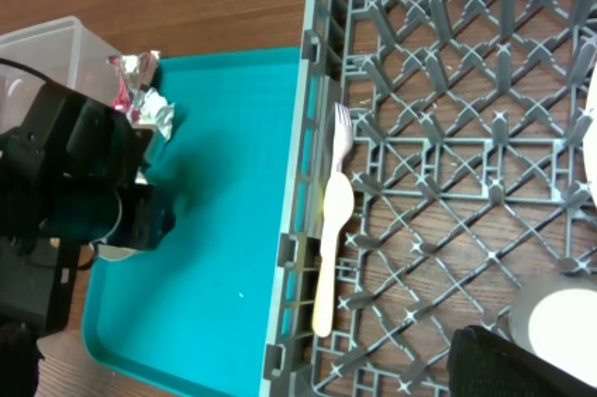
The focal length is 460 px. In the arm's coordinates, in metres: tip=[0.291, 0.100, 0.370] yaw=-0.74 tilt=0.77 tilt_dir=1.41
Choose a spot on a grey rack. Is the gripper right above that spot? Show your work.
Grey rack: at (458, 20)
Where the gripper would land: (434, 290)
Error right in the picture ≈ 0.039 m
Error up in the picture ≈ 0.256 m
Picture right, in the arm's axes = (cos(yaw), sin(yaw)) = (cos(-0.74), sin(-0.74)) = (0.738, -0.674)
Picture up, in the arm's axes = (-sin(yaw), cos(yaw)) = (0.674, 0.738)
Move = error right · picture right + error up · picture up = 0.039 · (0.738, -0.674) + 0.256 · (0.674, 0.738) = (0.201, 0.163) m
Target = tip + move = (0.291, 0.100) + (0.201, 0.163) = (0.492, 0.263) m
Distance to move = √(0.201² + 0.163²) = 0.259 m
Lined up (within 0.02 m)? 0.259 ≥ 0.02, so no
